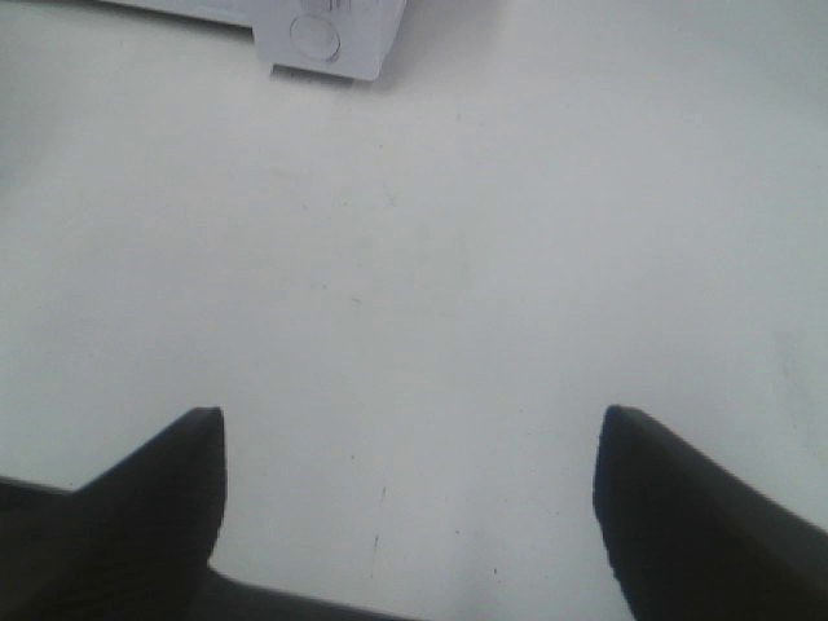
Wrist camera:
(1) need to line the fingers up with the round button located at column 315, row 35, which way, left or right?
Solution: Left.
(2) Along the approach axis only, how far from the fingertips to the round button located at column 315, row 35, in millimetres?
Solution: 392 millimetres.
